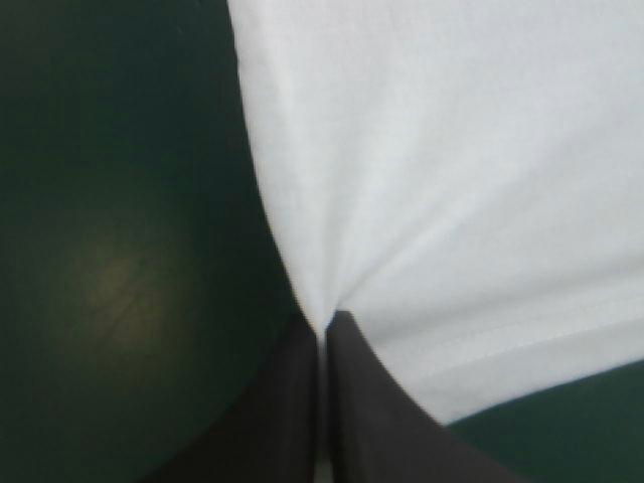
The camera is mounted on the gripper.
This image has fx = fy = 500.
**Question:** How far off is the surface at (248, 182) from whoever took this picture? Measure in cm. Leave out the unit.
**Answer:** 20.7

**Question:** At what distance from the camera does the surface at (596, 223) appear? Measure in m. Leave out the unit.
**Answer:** 0.205

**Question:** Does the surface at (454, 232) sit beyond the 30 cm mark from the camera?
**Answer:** no

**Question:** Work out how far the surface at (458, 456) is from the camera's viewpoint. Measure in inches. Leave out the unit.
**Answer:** 2.5

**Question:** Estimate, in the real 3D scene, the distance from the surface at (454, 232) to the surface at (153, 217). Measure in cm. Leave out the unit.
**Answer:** 12.3

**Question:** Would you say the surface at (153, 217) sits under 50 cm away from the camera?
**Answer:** yes

